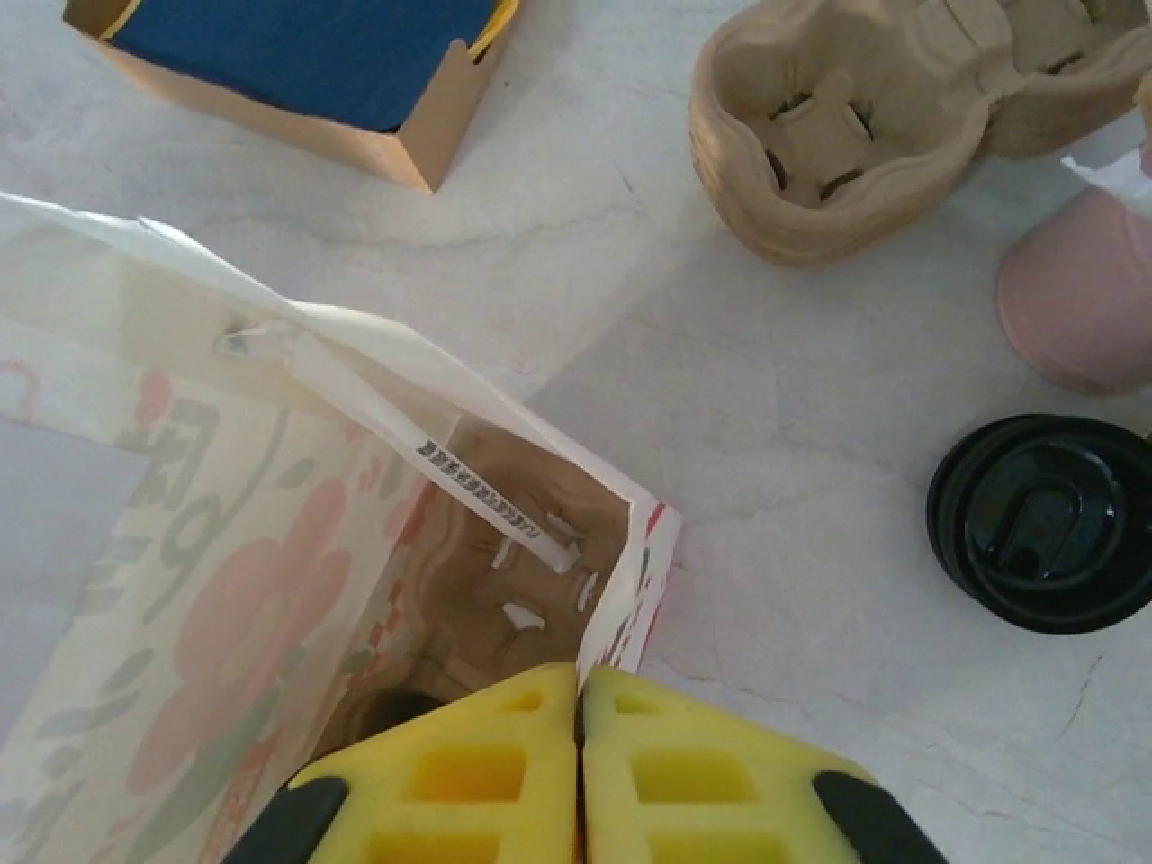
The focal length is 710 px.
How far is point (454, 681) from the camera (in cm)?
33.3
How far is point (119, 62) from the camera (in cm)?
39.1
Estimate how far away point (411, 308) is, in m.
0.384
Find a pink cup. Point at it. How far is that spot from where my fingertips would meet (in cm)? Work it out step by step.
Where the fingertips would meet: at (579, 701), depth ≈ 9.3 cm
Pink cup: at (1073, 287), depth ≈ 28.8 cm
Ahead = object depth - fingertip depth = 28.8 - 9.3 = 19.5 cm
Right of the fingertips ≈ 20.6 cm
Down from the fingertips ≈ -9.6 cm
Distance = √(ahead² + right² + down²) = √(19.5² + 20.6² + (-9.6)²) = 29.9 cm
